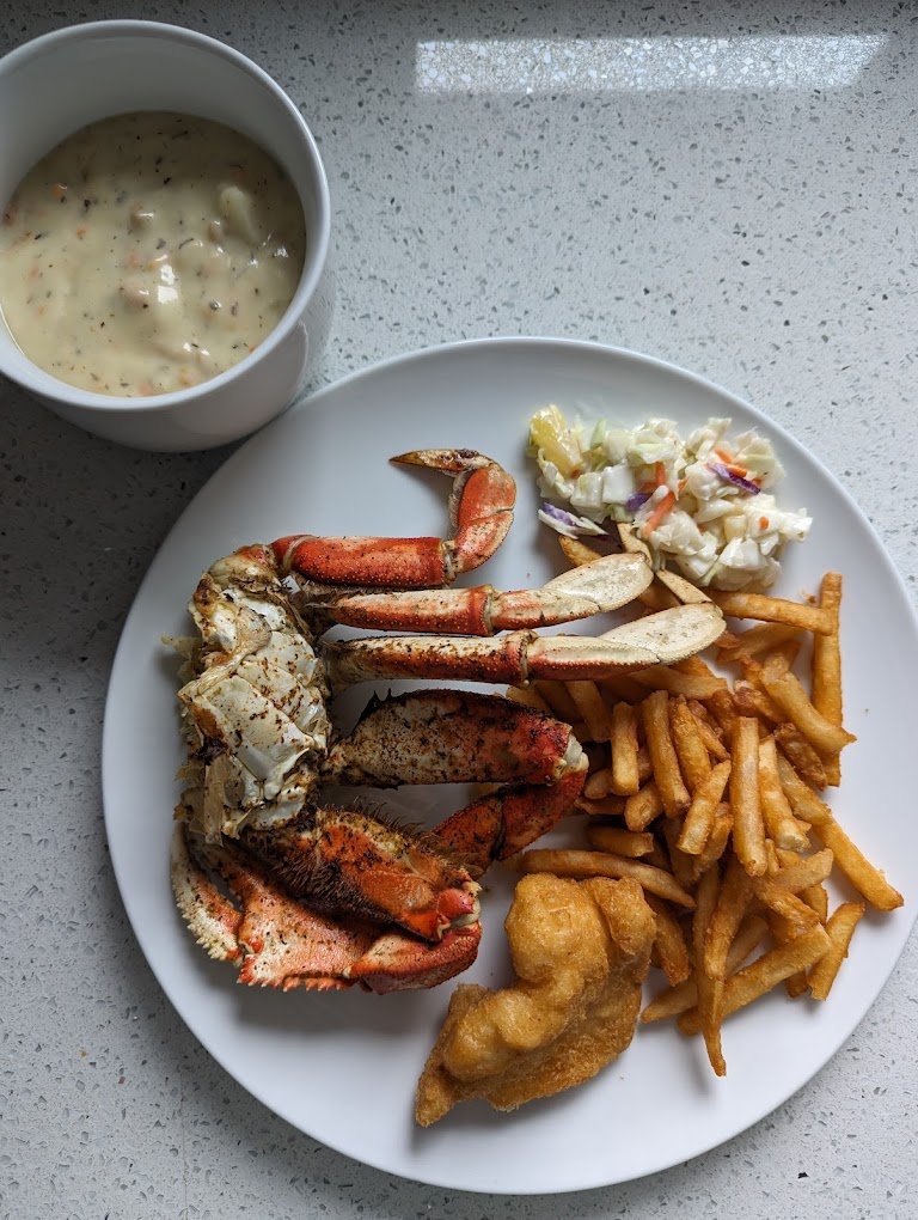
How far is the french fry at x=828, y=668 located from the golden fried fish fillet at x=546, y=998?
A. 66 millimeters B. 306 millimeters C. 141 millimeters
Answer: C.
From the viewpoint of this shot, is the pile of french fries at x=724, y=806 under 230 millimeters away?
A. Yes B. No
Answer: B.
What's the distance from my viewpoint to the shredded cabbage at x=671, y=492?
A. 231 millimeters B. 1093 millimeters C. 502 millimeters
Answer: C.
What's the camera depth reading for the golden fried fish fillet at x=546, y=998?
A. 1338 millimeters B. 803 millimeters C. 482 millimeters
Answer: C.
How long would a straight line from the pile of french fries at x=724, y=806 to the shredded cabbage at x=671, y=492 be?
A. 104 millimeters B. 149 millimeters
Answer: A.
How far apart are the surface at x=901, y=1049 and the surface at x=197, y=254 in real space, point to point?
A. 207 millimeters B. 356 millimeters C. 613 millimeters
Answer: B.
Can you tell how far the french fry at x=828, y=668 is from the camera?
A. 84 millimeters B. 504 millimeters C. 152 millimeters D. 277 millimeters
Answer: B.
